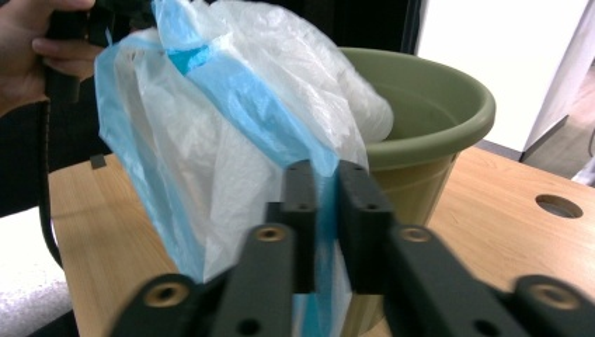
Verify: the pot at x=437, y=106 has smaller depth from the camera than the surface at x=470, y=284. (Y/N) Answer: N.
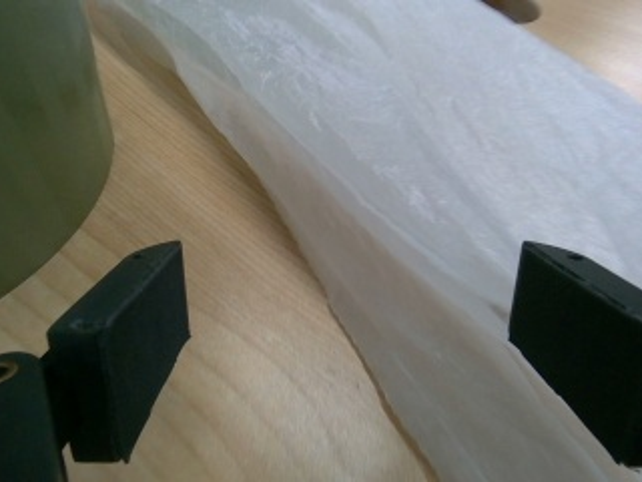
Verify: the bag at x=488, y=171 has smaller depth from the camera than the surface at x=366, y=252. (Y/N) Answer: N.
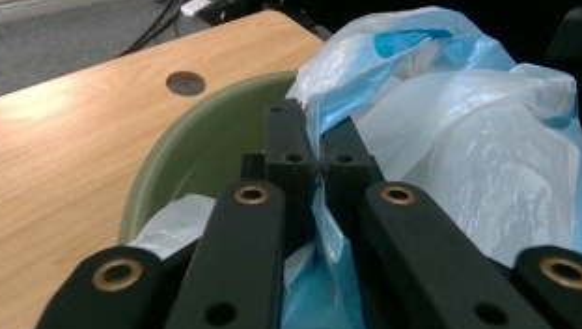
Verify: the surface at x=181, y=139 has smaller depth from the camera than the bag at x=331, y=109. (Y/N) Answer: N.
